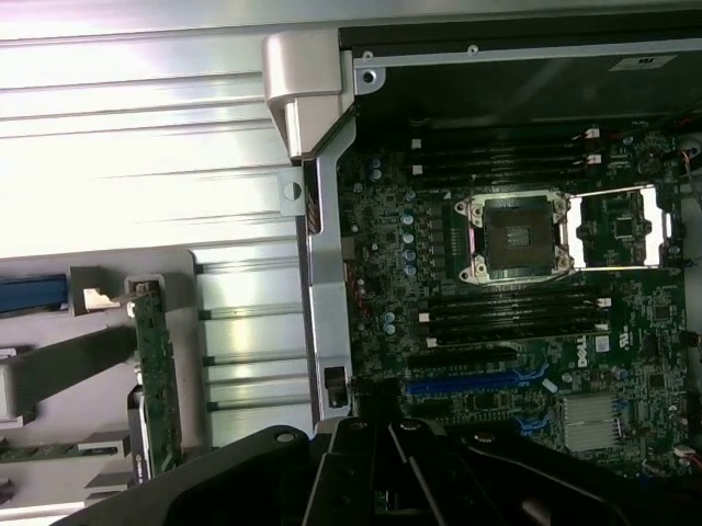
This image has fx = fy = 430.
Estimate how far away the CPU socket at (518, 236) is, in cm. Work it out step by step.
Actual span ≈ 8.0 cm
Edge pixels: (468, 240), (565, 233)
Apparent span = √((565 − 468)² + (240 − 233)²) = 97 px
Distance = focal length × actual span / apparent span = 430 × 8.0 / 97 = 35.5 cm
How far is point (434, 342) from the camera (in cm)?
33.9
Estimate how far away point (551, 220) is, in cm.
35.3
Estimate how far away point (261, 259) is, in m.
0.366
